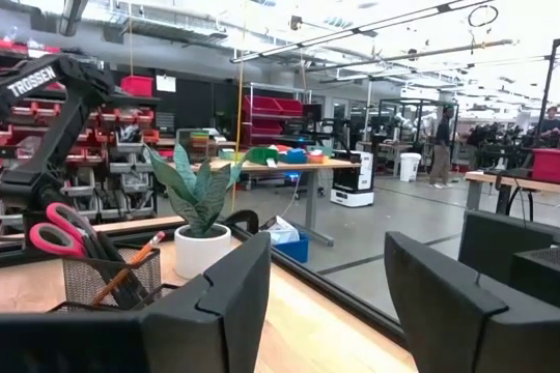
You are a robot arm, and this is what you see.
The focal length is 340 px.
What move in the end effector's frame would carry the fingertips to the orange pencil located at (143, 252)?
left by 18.5cm, then down by 15.0cm, then forward by 24.0cm

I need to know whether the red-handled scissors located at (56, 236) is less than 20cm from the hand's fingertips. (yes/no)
no

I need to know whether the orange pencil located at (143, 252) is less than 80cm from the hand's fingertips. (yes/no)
yes

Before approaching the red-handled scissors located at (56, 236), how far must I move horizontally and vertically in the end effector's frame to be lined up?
left by 30.5cm, then down by 14.5cm

